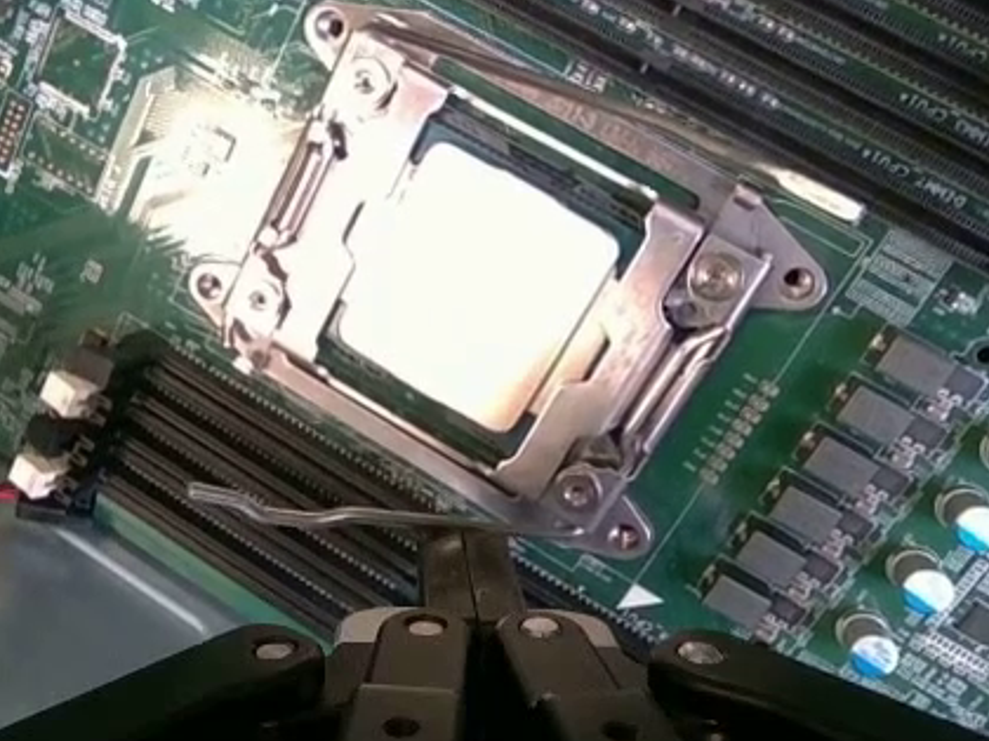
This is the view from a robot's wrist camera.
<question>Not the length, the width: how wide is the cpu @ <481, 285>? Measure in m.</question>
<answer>about 0.038 m</answer>
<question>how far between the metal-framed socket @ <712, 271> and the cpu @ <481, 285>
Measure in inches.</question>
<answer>about 1.5 in</answer>
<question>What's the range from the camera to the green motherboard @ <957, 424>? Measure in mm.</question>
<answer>about 155 mm</answer>
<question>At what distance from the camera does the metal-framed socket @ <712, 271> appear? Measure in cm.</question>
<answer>about 15.5 cm</answer>
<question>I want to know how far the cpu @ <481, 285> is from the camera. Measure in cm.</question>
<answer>about 16.5 cm</answer>
